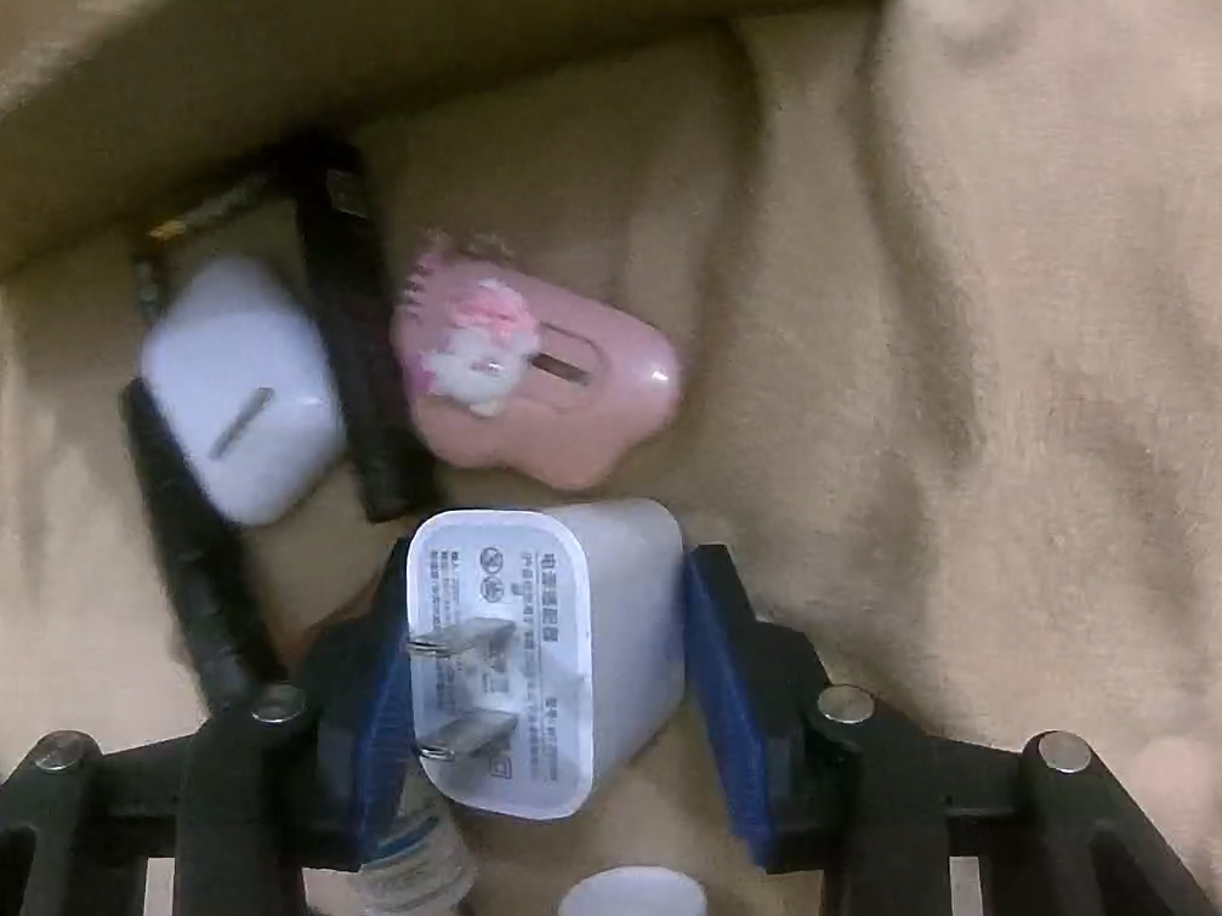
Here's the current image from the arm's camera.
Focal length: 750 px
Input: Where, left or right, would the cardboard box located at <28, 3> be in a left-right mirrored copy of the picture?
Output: Right.
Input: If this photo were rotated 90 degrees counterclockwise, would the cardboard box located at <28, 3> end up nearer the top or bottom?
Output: Bottom.
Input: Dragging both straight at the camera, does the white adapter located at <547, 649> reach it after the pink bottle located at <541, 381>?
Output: No.
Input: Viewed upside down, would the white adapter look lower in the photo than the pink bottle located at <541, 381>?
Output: No.
